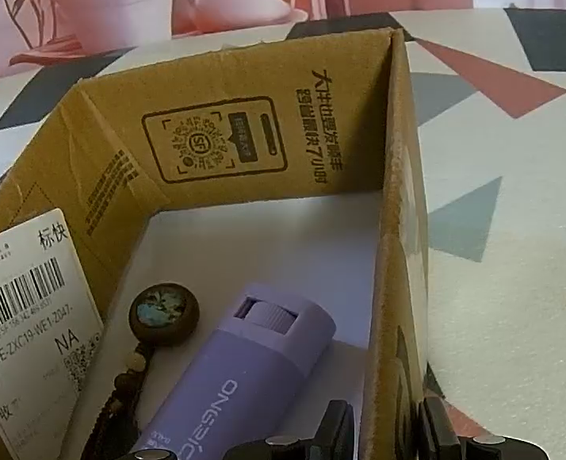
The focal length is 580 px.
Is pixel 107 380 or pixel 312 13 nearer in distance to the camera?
pixel 107 380

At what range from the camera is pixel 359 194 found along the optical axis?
303 millimetres

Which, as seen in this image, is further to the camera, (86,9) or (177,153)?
(86,9)

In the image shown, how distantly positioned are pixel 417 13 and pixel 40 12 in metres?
0.398

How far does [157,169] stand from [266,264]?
0.250ft

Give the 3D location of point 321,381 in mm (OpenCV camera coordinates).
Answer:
(14, 59, 226)

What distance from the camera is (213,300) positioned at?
0.882 ft

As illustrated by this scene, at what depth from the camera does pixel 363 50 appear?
0.251 metres

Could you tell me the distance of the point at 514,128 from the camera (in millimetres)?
351

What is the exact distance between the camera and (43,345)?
22.3 cm

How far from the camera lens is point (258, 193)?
0.310 metres

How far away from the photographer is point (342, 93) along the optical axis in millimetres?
267

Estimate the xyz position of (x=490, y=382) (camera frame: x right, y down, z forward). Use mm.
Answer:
(85, 63, 229)

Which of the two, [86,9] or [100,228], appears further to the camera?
[86,9]

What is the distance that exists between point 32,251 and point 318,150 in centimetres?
14.3

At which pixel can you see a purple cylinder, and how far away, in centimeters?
(235, 380), 20.1 centimeters

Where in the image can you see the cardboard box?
(403,276)

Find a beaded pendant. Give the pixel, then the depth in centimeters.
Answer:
(154, 323), 24.0 centimeters

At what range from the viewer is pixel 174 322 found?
0.792ft

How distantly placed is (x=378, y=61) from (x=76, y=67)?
0.439 meters
